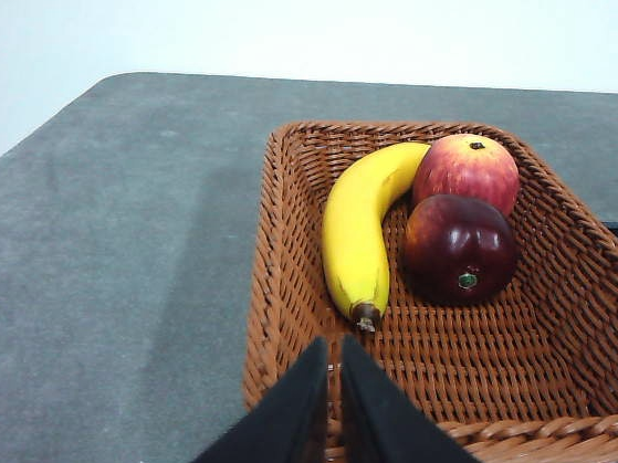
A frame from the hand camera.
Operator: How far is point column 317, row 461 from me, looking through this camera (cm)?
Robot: About 10.5 centimeters.
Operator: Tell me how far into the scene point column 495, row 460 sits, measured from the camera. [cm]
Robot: Close to 16.0 centimeters.
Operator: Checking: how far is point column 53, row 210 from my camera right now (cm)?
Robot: 39.1 centimeters from the camera.
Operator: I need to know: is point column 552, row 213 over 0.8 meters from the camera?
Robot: Nope.
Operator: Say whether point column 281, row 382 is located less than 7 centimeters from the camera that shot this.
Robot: Nope.
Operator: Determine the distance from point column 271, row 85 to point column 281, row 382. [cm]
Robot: Roughly 61.6 centimeters in a straight line.
